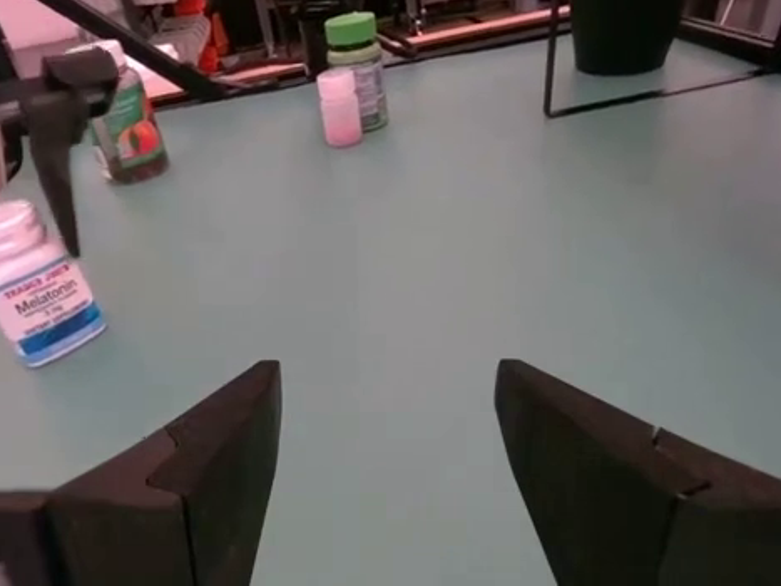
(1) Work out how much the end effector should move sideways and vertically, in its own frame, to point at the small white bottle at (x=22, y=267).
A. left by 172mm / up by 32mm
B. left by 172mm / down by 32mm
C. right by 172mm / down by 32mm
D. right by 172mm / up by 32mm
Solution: B.
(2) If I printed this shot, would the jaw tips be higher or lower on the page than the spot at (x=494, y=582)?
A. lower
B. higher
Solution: B.
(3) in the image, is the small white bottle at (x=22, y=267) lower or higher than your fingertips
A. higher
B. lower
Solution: A.
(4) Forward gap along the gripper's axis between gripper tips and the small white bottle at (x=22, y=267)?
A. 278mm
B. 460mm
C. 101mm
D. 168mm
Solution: D.
